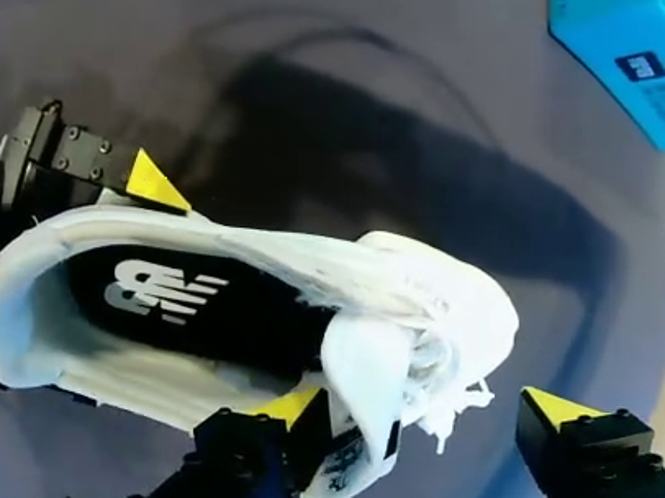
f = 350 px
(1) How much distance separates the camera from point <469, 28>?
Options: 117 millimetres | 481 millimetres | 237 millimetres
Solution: 237 millimetres
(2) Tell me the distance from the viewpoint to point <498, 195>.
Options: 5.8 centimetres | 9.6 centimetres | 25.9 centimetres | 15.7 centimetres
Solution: 25.9 centimetres
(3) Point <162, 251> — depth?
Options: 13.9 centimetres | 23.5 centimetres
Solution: 13.9 centimetres
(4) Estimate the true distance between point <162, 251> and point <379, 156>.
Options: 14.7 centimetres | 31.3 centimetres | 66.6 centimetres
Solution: 14.7 centimetres
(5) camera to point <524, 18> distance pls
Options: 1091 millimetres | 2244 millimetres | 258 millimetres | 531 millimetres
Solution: 258 millimetres
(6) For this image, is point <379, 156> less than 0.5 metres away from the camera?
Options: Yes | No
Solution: Yes
